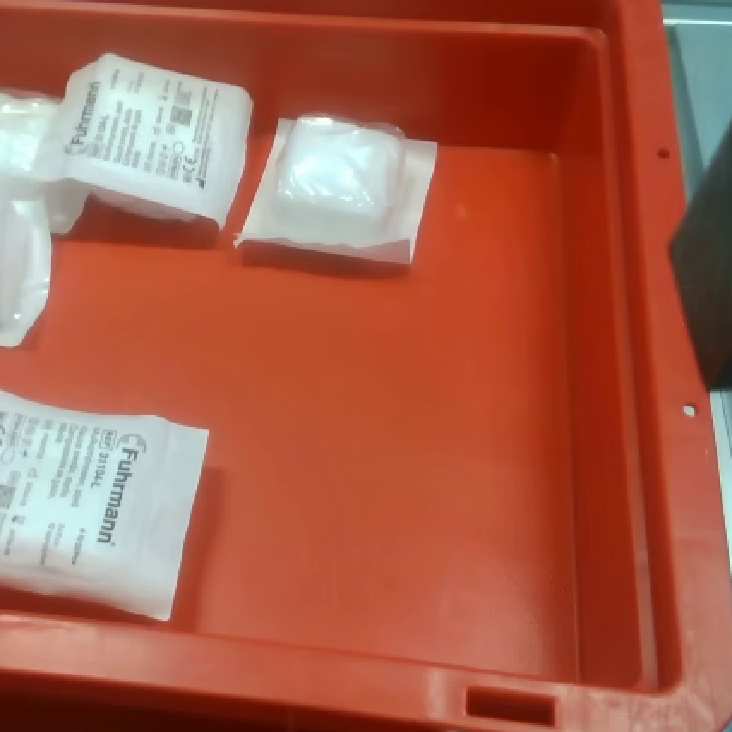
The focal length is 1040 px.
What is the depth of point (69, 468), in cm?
35.1
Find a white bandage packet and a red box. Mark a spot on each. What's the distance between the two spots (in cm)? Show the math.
White bandage packet: pixel (343, 187), depth ≈ 42.0 cm
Red box: pixel (455, 590), depth ≈ 35.6 cm
Gap across the image ≈ 15.4 cm
Depth gap = 42.0 - 35.6 = 6.4 cm
Total distance = √(gap across the image² + depth gap²) = √(15.4² + 6.4²) = 16.7 cm
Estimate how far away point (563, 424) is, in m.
0.389
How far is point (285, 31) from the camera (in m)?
0.428
